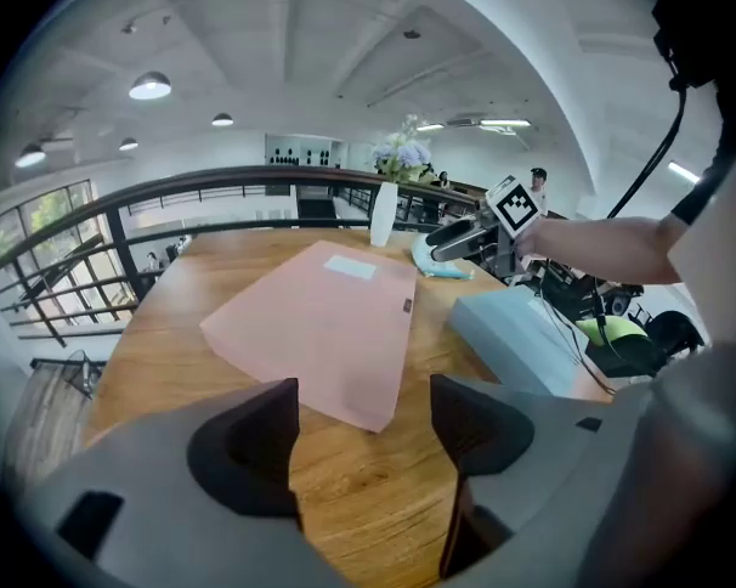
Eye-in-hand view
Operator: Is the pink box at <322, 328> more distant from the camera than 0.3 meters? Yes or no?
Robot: no
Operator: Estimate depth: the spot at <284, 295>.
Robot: about 0.242 meters
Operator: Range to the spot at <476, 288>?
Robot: about 0.494 meters
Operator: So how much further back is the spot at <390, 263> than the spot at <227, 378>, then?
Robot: about 0.195 meters
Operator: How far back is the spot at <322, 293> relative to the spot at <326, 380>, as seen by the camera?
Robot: about 0.101 meters
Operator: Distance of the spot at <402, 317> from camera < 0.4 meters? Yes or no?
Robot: yes
